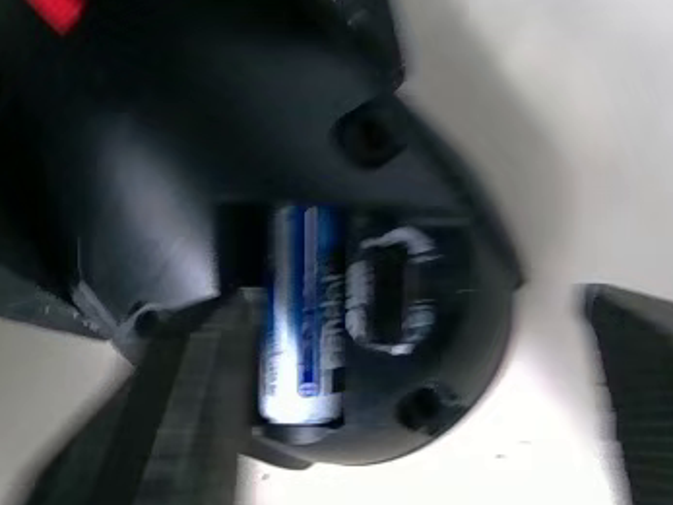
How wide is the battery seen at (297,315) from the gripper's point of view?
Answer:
1.2 cm.
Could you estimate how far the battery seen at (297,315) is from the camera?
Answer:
11.2 cm.
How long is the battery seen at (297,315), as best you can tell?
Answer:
3.5 cm.
